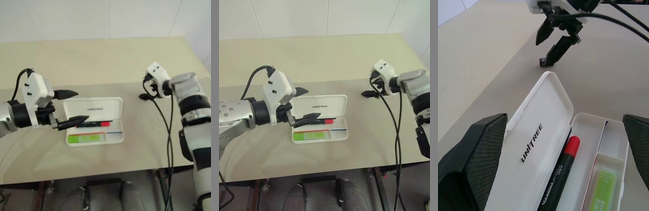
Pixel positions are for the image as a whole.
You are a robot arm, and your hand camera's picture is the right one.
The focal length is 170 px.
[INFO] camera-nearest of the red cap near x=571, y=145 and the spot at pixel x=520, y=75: red cap near x=571, y=145
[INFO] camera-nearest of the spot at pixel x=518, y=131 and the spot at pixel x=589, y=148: spot at pixel x=518, y=131
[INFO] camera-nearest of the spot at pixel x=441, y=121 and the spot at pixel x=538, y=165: spot at pixel x=538, y=165
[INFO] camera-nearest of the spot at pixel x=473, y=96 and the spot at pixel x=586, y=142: spot at pixel x=586, y=142
